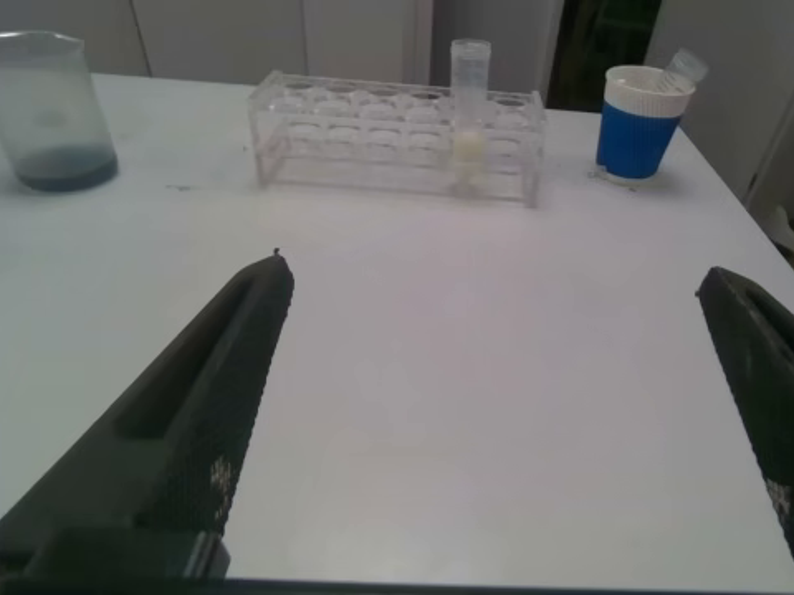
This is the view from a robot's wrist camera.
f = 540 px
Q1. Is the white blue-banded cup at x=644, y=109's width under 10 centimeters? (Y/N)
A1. Y.

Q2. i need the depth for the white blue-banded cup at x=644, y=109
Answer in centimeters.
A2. 45.4

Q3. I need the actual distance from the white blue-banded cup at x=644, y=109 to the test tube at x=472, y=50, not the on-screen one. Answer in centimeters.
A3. 15.9

